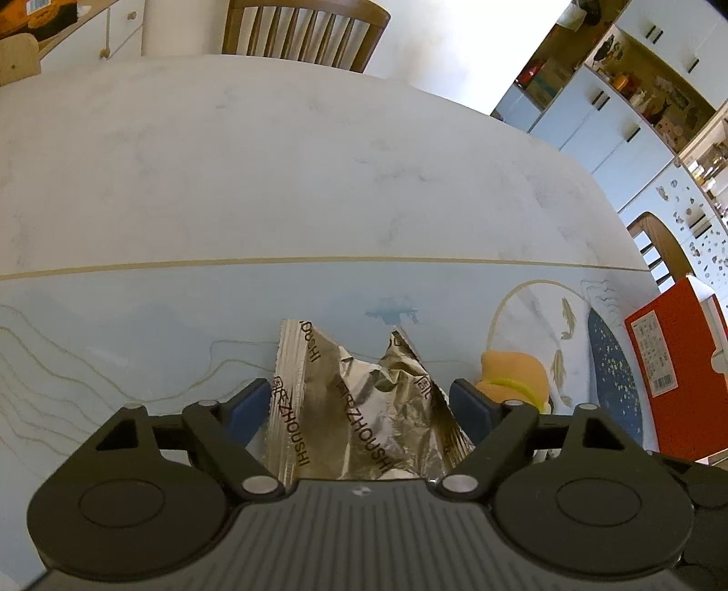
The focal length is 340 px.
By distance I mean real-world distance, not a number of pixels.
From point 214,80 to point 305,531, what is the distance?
1.251 ft

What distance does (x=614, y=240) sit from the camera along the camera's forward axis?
0.454 metres

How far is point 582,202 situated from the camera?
18.08 inches

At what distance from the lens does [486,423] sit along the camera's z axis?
0.340 ft

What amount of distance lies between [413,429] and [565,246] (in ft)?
1.108

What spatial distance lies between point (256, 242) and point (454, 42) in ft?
3.706

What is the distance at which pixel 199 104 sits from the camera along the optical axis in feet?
0.821

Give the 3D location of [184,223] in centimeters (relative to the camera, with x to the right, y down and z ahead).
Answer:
(-11.2, -4.9, 19.2)

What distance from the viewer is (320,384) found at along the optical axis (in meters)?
0.146

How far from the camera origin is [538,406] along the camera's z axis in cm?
15.8

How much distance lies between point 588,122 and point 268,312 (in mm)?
2522

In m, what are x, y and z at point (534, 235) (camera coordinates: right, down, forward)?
(0.187, -0.072, 0.333)

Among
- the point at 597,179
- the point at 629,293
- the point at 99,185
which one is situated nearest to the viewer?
the point at 99,185

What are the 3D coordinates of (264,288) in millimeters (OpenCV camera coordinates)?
(-56, -8, 192)

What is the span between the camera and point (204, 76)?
0.900 ft

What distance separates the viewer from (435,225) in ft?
0.897

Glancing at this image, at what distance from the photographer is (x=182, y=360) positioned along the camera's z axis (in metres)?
0.155

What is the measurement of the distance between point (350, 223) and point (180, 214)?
118 millimetres

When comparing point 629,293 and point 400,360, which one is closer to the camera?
point 400,360

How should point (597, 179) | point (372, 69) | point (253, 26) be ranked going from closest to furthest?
point (253, 26) → point (372, 69) → point (597, 179)

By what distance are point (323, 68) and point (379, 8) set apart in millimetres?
624

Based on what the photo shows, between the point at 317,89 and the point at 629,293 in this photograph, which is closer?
the point at 317,89
